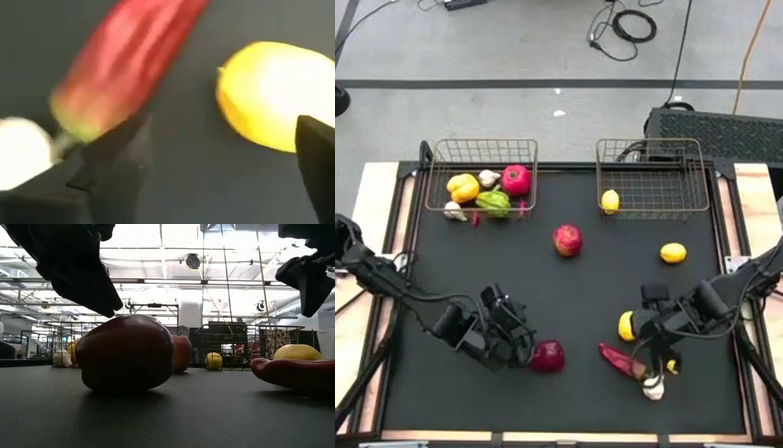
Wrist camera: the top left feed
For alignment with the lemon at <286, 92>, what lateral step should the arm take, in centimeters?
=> 3 cm right
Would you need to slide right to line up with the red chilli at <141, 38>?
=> No
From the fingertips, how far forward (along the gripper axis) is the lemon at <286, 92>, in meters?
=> About 0.04 m
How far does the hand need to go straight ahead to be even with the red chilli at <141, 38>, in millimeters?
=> About 72 mm
